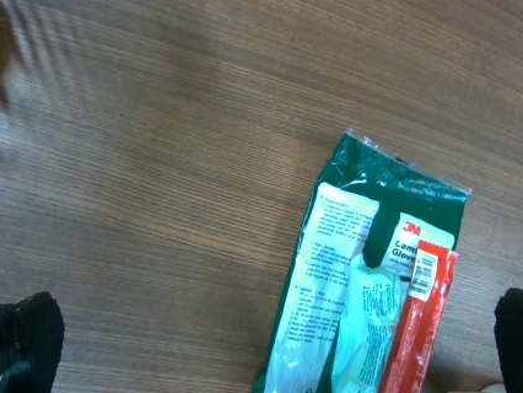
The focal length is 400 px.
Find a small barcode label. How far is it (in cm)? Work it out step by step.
Pixel: (425, 270)
Endpoints: (419, 298), (428, 254)
Apparent size = √((428 − 419)² + (298 − 254)²) = 45 px
Physical size ≈ 3.1 cm
Depth = focal length × physical size / apparent size = 400 × 3.1 / 45 = 27.6 cm
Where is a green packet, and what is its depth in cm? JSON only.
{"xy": [381, 208], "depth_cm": 31.3}
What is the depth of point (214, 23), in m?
0.300
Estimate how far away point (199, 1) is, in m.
0.298
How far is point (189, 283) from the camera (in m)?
0.282
